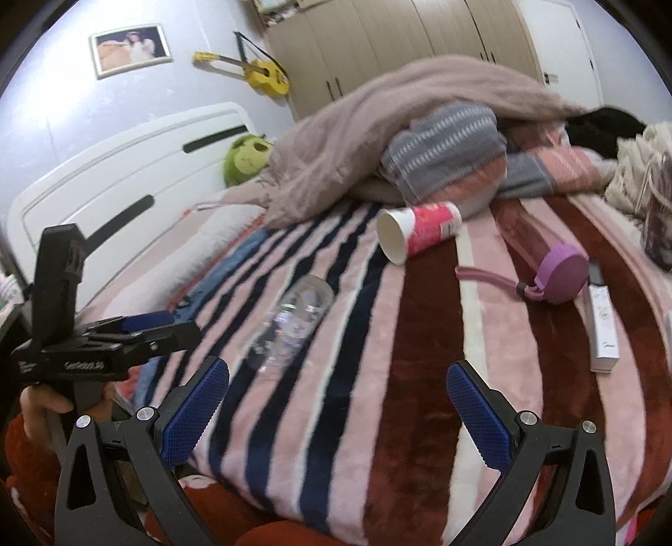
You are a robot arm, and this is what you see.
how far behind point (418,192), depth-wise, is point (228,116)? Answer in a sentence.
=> Along the depth axis, point (228,116) lies beyond point (418,192) by 29.6 inches.
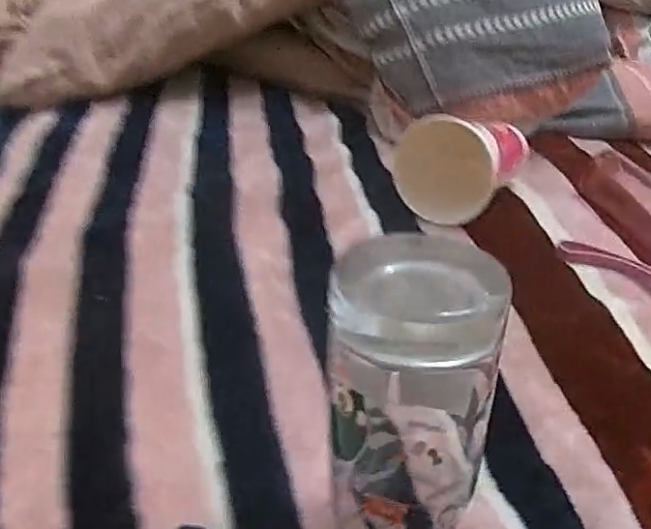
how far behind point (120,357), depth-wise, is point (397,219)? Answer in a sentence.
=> Along the depth axis, point (397,219) lies beyond point (120,357) by 5.6 inches.
